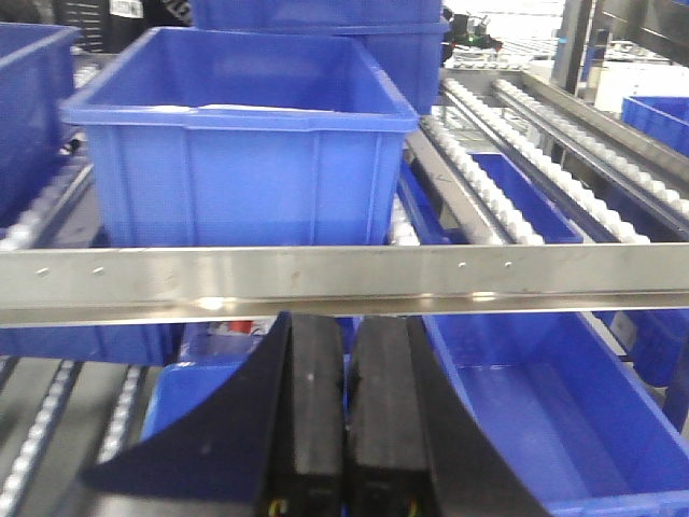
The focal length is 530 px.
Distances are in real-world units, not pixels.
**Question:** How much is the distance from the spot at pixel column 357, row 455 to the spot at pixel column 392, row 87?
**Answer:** around 24.9 inches

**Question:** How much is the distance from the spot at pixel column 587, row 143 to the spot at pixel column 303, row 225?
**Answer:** around 29.1 inches

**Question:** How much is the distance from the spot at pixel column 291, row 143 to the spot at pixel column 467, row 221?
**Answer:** around 10.6 inches

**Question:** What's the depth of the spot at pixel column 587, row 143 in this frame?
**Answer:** around 42.5 inches

